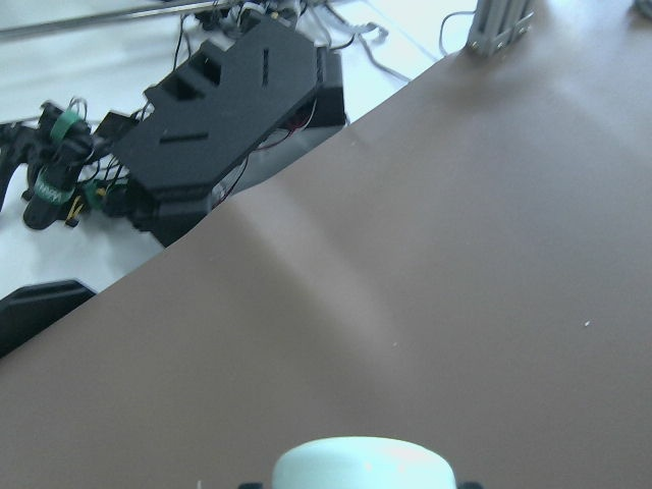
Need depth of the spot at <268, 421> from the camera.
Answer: 39.1 cm
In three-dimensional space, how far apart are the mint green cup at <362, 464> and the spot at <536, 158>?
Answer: 42.2 cm
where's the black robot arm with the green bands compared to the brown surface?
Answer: it's next to the brown surface, past its edge on the left.
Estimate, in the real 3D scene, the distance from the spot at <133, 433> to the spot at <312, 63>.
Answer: 40.9 cm
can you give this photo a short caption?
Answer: pale mint object at a brown tabletop, robot gear behind
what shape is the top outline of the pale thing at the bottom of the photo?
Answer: rounded, like a flattened oval
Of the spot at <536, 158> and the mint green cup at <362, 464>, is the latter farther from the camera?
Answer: no
